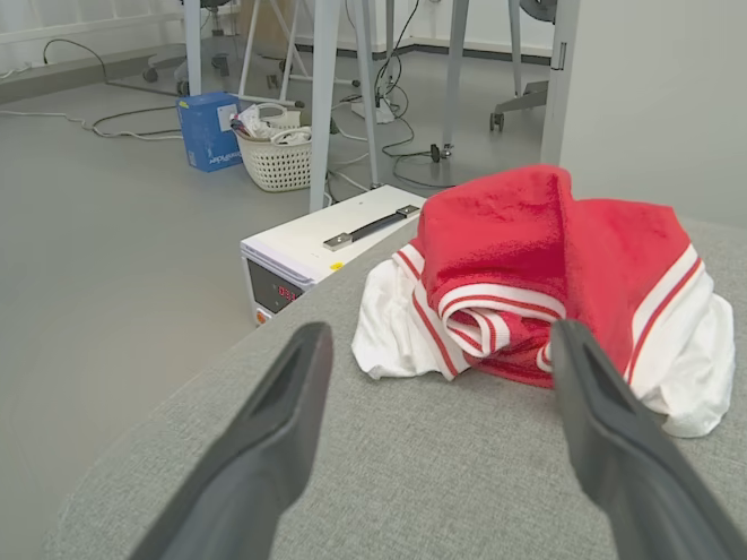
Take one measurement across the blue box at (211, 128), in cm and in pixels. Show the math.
True span ≈ 21.2 cm
Edges: (206, 93), (218, 169)
Apparent span = √((218 − 206)² + (169 − 93)²) = 77 px
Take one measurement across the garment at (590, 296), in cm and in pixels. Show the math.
True span ≈ 21.5 cm
Edges: (391, 258), (732, 324)
Apparent span = √((732 − 391)² + (324 − 258)²) = 347 px
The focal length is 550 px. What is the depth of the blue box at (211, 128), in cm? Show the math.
Depth = focal length × true span ÷ apparent span = 550 × 21.2 ÷ 77 = 151.4 cm
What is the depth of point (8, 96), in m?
2.35
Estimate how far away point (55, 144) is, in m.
1.95
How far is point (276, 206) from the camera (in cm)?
142.8
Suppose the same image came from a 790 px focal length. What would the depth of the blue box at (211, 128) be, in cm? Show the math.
Depth = focal length × true span ÷ apparent span = 790 × 21.2 ÷ 77 = 217.5 cm
